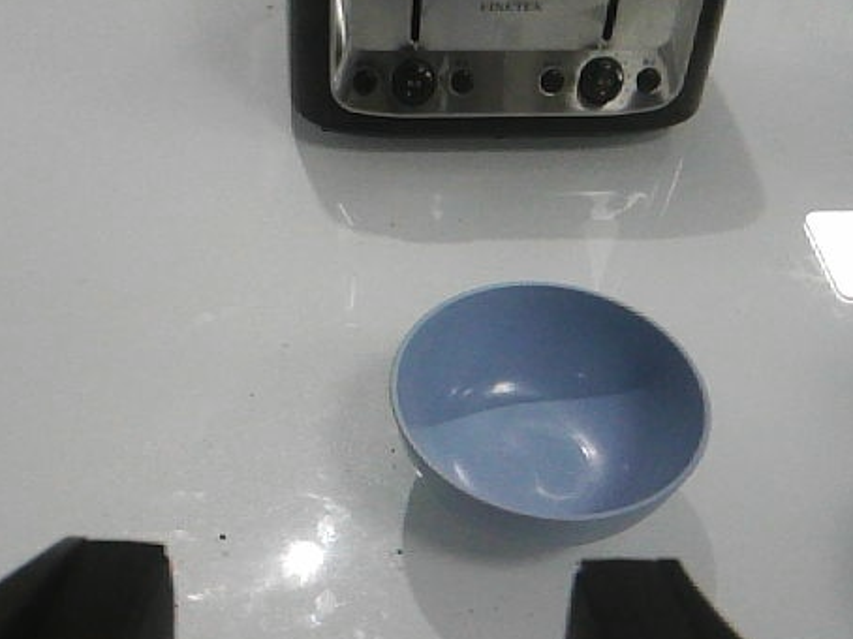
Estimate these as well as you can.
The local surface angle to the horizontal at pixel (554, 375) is 49°.
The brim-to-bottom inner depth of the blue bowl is 5 centimetres.
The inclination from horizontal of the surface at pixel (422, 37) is 89°.
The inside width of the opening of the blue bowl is 13 centimetres.
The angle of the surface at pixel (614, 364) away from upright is 26°.
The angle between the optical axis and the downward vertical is 46°.
